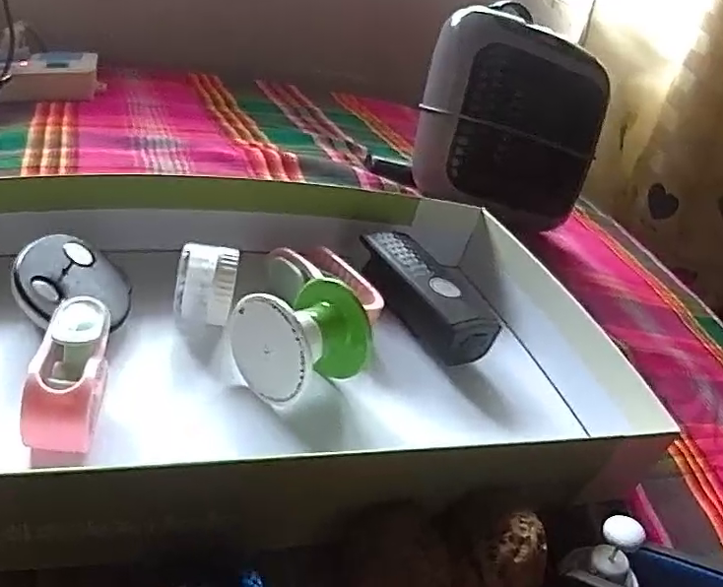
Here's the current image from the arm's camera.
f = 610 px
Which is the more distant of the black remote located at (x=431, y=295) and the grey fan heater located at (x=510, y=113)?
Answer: the grey fan heater
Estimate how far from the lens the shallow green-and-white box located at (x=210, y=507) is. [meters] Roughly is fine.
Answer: 0.12m
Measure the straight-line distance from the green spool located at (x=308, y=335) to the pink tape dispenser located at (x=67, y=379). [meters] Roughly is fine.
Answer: 0.07m
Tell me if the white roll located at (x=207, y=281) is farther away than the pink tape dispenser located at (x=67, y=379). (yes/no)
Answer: yes
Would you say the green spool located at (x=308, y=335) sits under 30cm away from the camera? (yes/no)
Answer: yes
